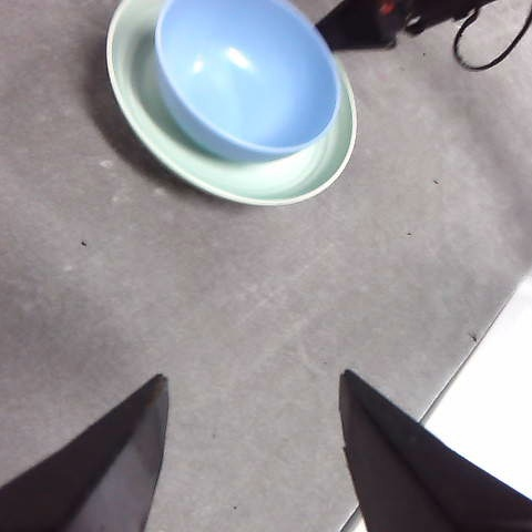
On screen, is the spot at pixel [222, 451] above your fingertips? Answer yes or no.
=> No.
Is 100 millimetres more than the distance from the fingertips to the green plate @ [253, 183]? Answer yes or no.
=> No.
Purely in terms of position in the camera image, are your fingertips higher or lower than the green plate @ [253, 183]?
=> Lower.
